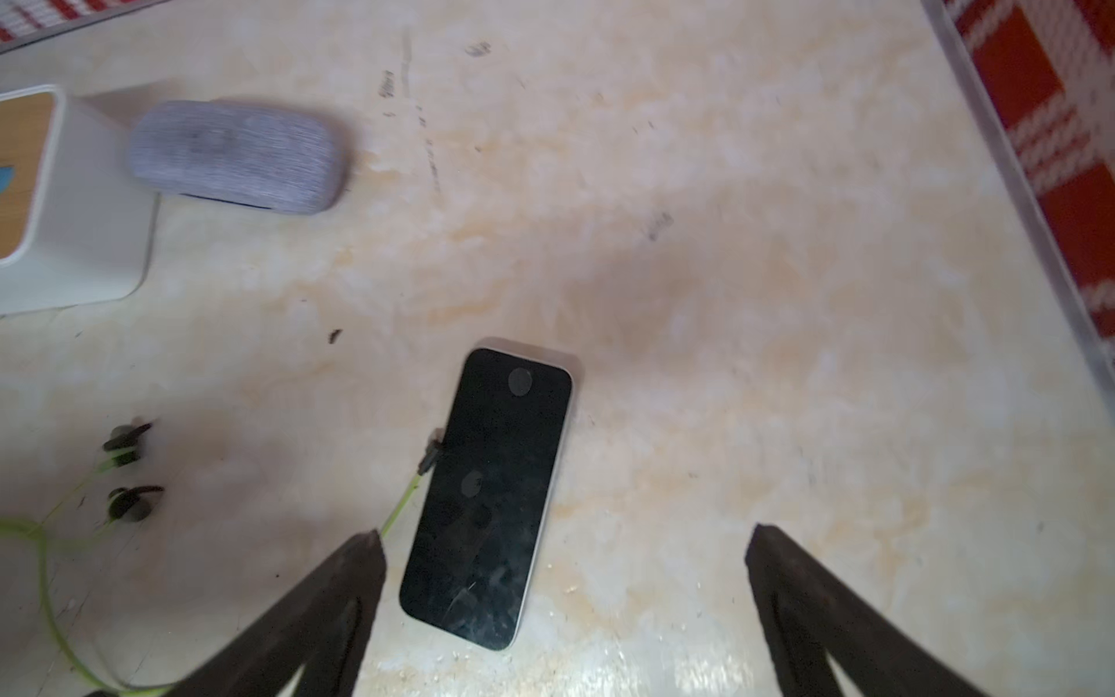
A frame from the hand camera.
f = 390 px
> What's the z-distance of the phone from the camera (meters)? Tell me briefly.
Looking through the camera, the phone is about 0.220 m away.
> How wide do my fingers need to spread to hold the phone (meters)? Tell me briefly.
The width across the phone works out to 0.071 m.
